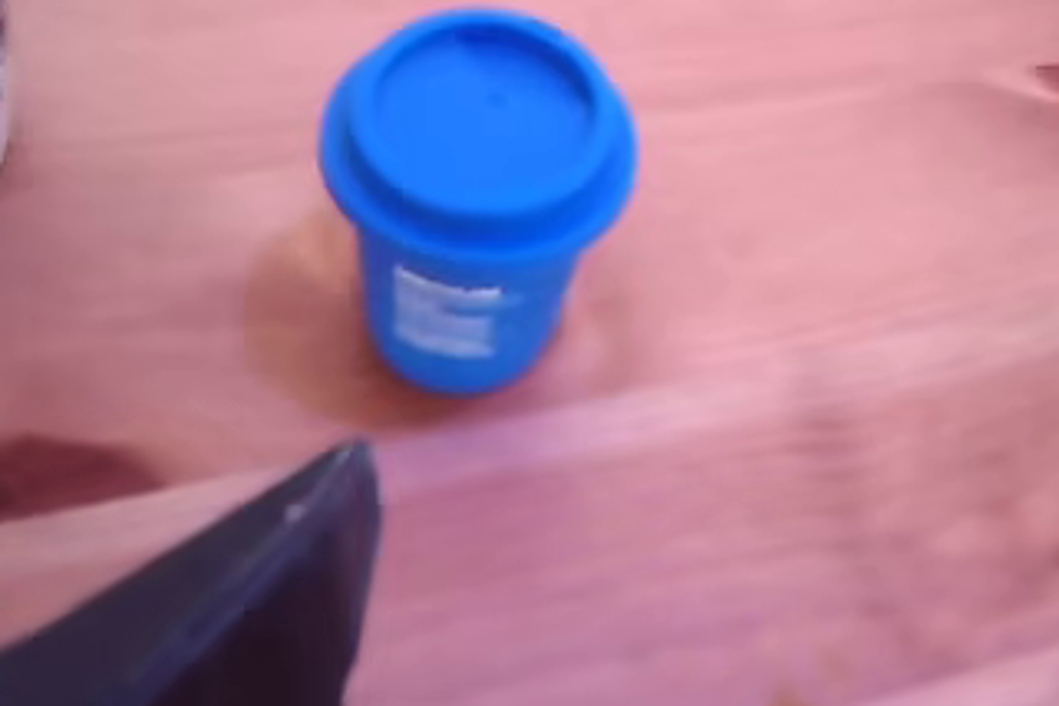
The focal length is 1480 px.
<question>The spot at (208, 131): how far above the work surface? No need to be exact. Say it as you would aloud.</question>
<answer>Zero centimetres</answer>
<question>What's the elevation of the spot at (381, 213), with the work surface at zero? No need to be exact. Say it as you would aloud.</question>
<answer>Four centimetres</answer>
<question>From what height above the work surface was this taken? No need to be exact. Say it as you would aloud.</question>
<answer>Seventeen centimetres</answer>
